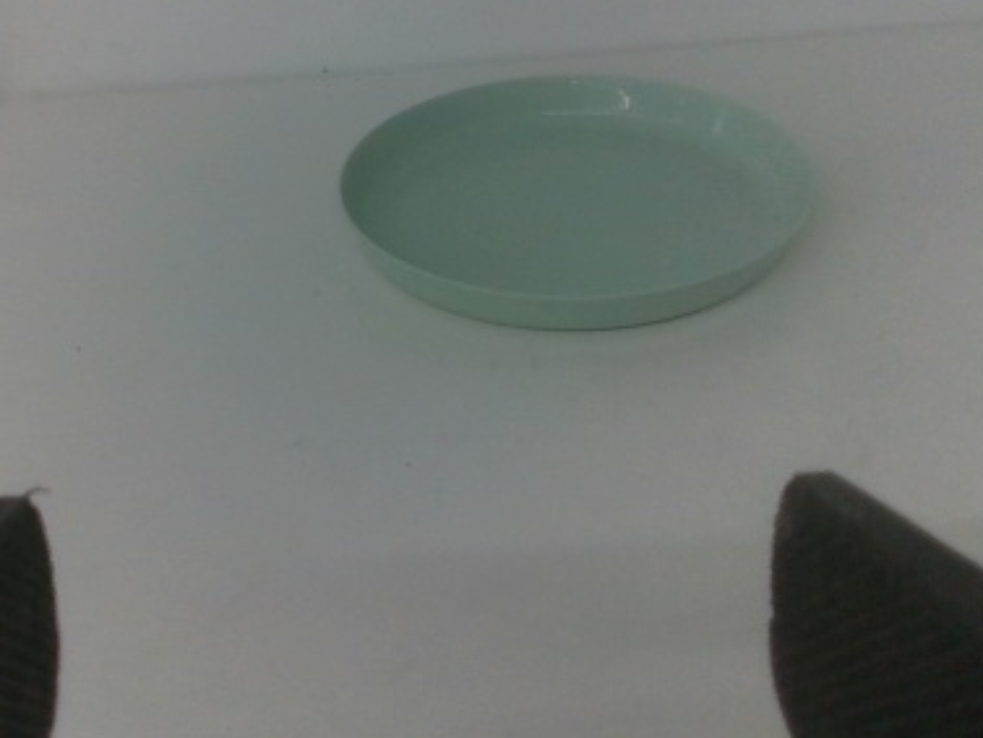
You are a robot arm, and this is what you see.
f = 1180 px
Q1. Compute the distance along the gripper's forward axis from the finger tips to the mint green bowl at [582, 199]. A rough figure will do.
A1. 14in.

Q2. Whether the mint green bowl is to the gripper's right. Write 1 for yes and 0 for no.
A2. 1

